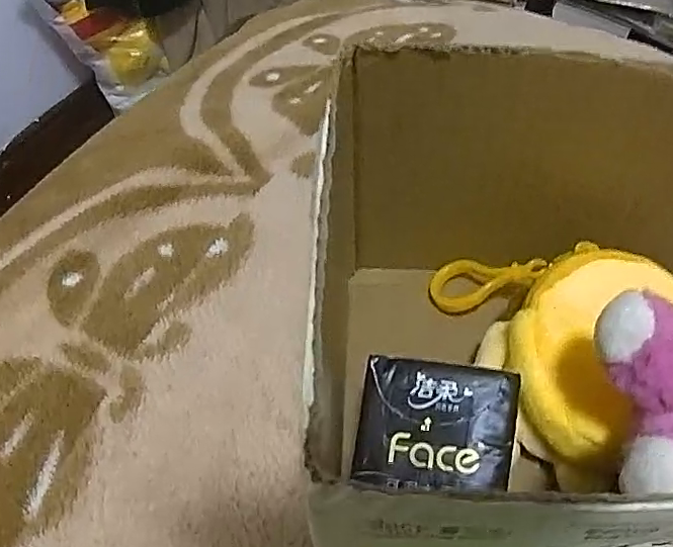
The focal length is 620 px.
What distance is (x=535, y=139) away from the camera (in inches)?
8.14

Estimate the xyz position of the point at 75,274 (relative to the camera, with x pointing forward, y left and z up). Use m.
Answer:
(0.301, 0.132, 0.004)

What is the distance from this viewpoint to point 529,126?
0.203 m

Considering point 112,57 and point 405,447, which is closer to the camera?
point 405,447

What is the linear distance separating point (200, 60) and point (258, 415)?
36.0 cm

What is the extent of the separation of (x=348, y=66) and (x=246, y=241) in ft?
0.437

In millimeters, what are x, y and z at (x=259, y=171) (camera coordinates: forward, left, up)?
(347, 42, 58)

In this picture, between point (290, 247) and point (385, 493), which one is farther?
point (290, 247)

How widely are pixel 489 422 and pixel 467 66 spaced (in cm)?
11.0

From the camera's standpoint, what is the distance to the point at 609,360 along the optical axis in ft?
0.483

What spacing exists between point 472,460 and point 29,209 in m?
0.309

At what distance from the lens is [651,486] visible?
11.9 centimetres

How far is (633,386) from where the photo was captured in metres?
0.144

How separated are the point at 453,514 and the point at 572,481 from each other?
0.117 meters

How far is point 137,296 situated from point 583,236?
0.653ft

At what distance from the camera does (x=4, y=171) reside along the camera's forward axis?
42.99 inches

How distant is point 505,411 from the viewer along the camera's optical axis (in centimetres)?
17.4

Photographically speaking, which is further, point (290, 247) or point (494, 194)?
point (290, 247)

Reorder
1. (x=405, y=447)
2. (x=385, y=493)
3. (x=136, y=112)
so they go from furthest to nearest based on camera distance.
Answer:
(x=136, y=112) > (x=405, y=447) > (x=385, y=493)

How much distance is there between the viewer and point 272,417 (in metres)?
0.226

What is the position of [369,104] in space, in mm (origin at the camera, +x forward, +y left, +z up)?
(201, -11, 56)

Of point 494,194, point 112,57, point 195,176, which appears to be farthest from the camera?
point 112,57

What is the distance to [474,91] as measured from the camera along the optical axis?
19.5 centimetres
